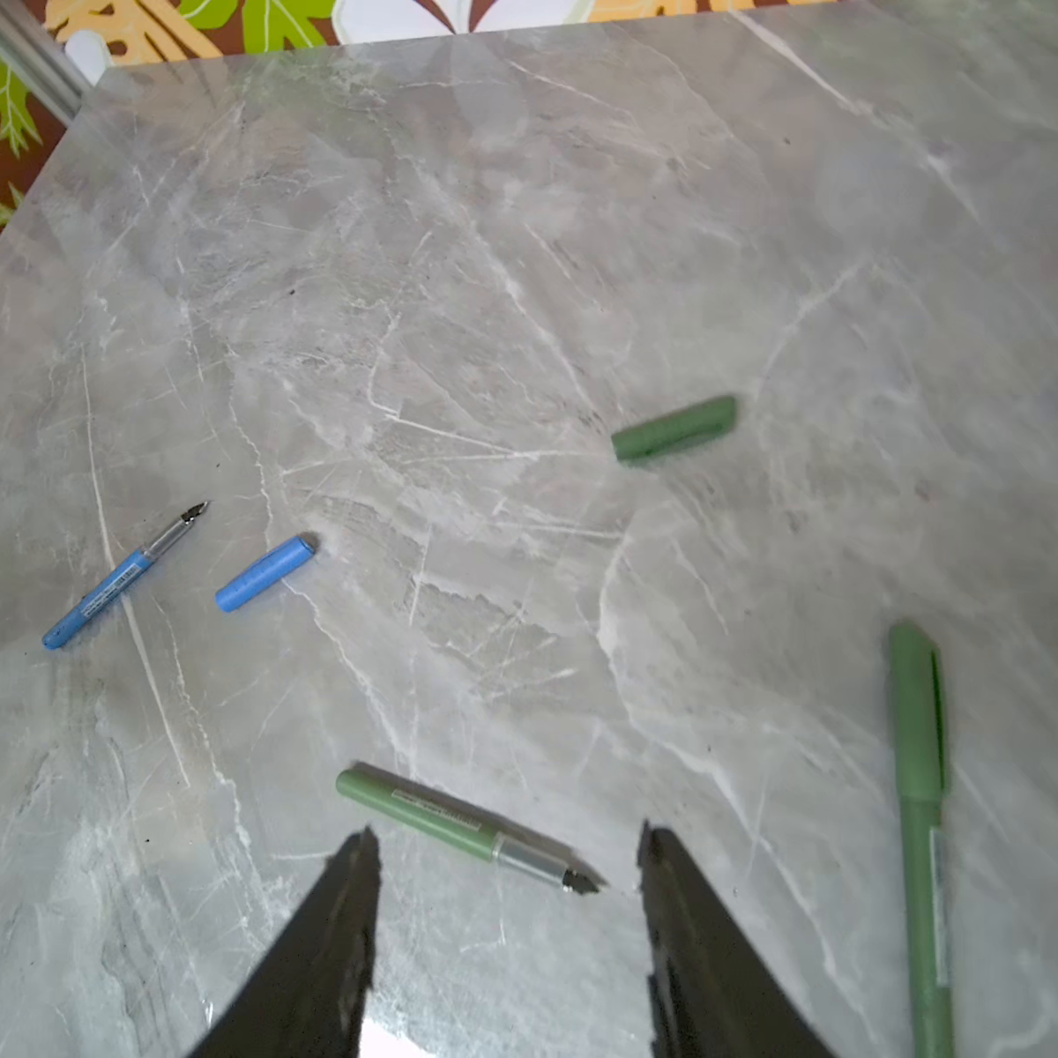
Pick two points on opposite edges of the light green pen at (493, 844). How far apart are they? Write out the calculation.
Physical span ≈ 11.9 cm
Endpoints: (341, 773), (596, 892)
Span in pixels = √((596 − 341)² + (892 − 773)²) = 281 px
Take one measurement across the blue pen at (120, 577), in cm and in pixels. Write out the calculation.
Physical span ≈ 12.3 cm
Endpoints: (45, 646), (206, 500)
Span in pixels = √((206 − 45)² + (646 − 500)²) = 217 px
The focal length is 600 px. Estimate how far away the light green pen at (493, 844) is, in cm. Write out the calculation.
Distance = focal length × physical span / span in pixels = 600 × 11.9 / 281 = 25.4 cm
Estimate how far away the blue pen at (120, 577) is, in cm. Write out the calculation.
Distance = focal length × physical span / span in pixels = 600 × 12.3 / 217 = 34.0 cm
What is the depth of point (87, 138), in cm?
56.8
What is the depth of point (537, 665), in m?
0.27
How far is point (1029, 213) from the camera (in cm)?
27.0
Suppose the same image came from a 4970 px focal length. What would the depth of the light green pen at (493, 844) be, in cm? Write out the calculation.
Distance = focal length × physical span / span in pixels = 4970 × 11.9 / 281 = 210.5 cm
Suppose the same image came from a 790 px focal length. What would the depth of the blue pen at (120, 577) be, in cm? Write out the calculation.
Distance = focal length × physical span / span in pixels = 790 × 12.3 / 217 = 44.8 cm
